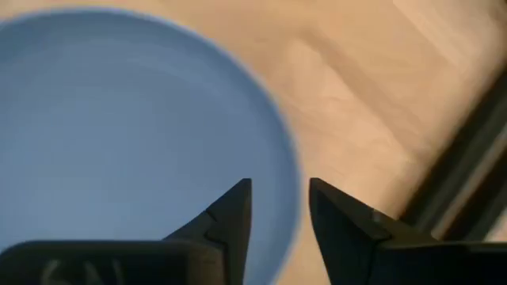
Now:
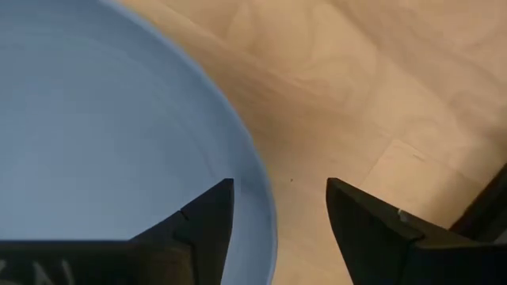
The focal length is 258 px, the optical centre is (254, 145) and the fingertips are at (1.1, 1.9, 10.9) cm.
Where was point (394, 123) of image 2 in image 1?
[362, 143]
